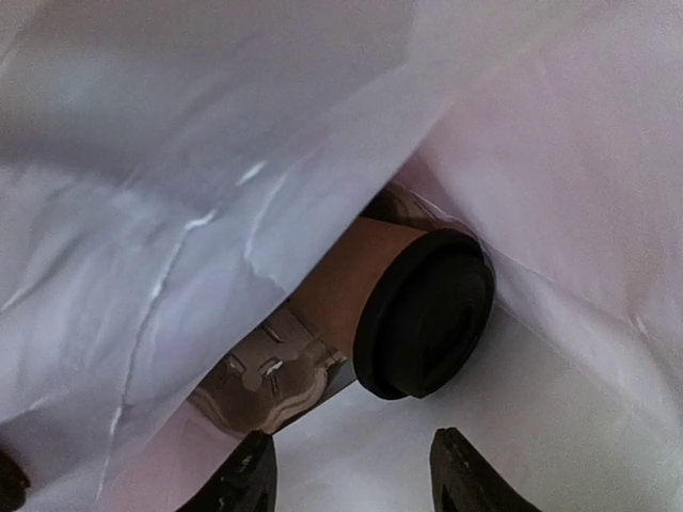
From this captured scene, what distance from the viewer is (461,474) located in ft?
0.23

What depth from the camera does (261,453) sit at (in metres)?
0.09

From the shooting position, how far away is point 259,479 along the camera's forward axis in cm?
8.3

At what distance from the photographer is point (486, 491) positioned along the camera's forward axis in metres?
0.06
